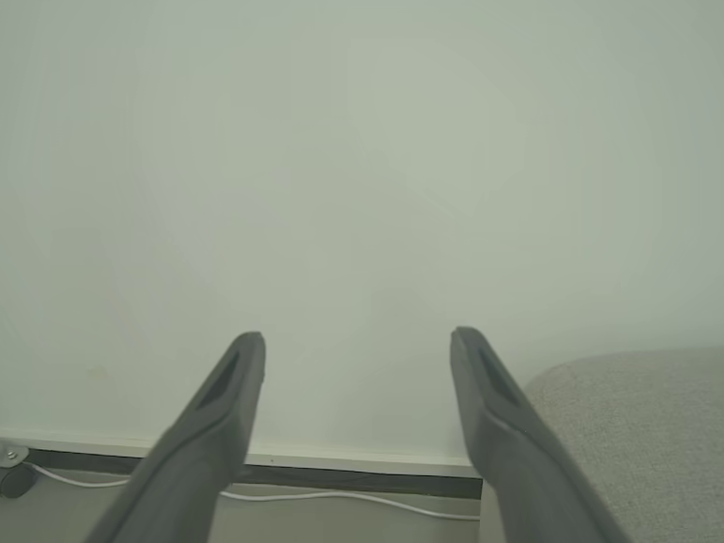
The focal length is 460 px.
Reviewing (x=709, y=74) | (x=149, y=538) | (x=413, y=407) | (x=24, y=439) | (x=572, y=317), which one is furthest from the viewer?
(x=24, y=439)

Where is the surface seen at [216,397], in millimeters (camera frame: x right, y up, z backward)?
(-28, -25, -88)

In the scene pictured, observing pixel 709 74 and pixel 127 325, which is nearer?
pixel 709 74

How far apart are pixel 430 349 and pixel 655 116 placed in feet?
1.094

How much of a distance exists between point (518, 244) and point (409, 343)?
0.583ft

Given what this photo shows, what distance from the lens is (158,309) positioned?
619mm

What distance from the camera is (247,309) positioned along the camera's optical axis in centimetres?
59.6

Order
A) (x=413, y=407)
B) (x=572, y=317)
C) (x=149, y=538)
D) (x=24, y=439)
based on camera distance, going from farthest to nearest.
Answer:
(x=24, y=439)
(x=413, y=407)
(x=572, y=317)
(x=149, y=538)

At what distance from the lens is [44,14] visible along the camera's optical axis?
0.477 metres

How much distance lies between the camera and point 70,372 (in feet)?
2.295

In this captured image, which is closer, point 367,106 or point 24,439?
point 367,106

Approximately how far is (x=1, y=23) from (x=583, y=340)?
0.730 metres

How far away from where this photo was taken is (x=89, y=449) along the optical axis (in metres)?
0.755

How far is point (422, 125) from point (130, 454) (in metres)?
0.685

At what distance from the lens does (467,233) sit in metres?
0.506

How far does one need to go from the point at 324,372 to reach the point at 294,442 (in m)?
0.149

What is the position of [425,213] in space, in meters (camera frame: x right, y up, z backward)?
(0.068, 0.062, -0.504)

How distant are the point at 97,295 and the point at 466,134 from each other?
1.706ft

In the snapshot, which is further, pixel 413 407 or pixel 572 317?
pixel 413 407

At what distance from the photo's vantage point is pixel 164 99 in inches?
19.52

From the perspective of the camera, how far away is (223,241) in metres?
0.559

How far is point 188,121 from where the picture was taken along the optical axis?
502mm

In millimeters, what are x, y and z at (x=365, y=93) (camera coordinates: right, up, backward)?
(3, 173, -461)
